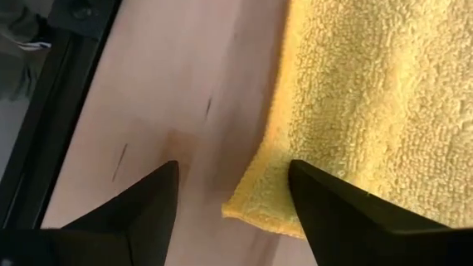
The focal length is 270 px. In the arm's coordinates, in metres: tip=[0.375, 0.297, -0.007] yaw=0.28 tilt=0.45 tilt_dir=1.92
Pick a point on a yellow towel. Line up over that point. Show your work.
Yellow towel: at (370, 118)
Where the gripper would land: (237, 173)
Error right in the picture ≈ 0.050 m
Error up in the picture ≈ 0.021 m
Picture right, in the arm's axes = (cos(yaw), sin(yaw)) = (cos(0.28), sin(0.28)) = (0.961, 0.276)
Picture up, in the arm's axes = (-sin(yaw), cos(yaw)) = (-0.276, 0.961)
Move = error right * picture right + error up * picture up = 0.050 * (0.961, 0.276) + 0.021 * (-0.276, 0.961) = (0.042, 0.034) m
New position = tip + move = (0.375, 0.297) + (0.042, 0.034) = (0.417, 0.331) m
Length of the move = sqrt(0.042^2 + 0.034^2) = 0.054 m
Lined up to begin with (within 0.02 m)? 0.054 >= 0.02, so no
